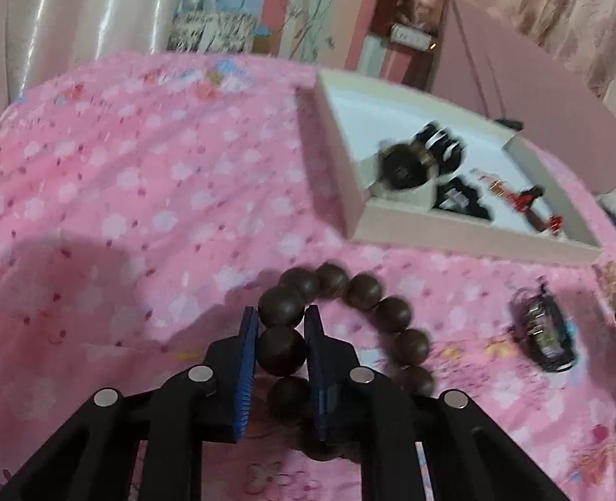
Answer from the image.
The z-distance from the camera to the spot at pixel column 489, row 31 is 0.76 metres.
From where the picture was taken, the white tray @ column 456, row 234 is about 0.19 metres away.
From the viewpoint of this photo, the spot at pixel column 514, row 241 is 0.20 metres away.
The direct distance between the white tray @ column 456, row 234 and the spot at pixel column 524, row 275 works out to 0.09 metres.
